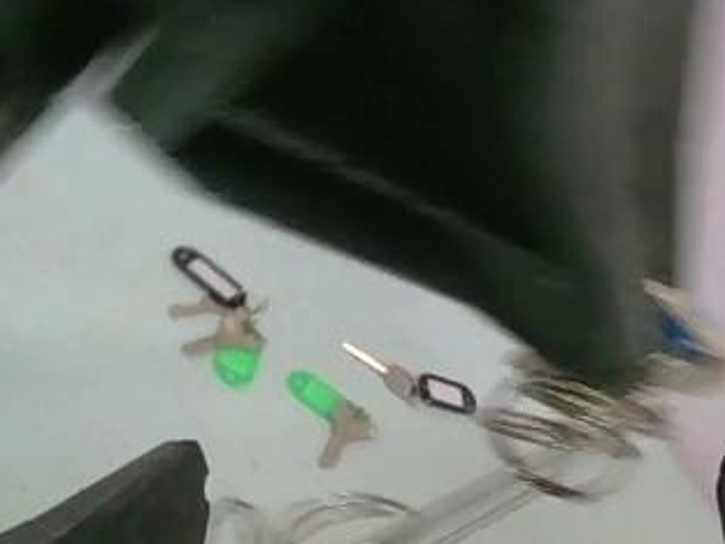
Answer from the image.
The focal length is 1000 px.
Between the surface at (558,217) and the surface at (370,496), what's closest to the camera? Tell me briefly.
Should be the surface at (558,217).
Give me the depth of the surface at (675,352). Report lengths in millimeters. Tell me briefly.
Around 142 mm.
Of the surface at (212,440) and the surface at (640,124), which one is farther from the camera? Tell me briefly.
The surface at (212,440) is further.
